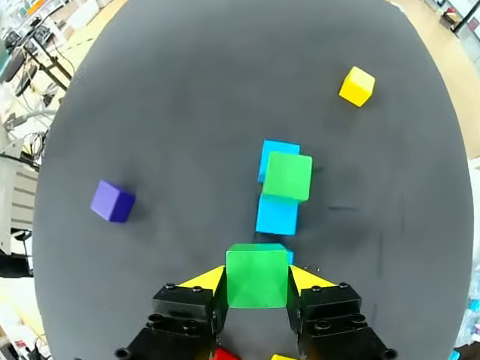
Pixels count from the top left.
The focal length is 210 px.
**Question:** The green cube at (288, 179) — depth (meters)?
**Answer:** I'd estimate 0.135 meters.

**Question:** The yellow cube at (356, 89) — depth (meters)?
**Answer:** I'd estimate 0.198 meters.

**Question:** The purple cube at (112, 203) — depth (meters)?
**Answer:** I'd estimate 0.152 meters.

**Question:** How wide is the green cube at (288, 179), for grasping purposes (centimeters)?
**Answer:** It measures about 2.9 centimeters.

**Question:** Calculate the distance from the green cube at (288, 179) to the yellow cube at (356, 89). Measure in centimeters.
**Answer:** Roughly 15.0 centimeters.

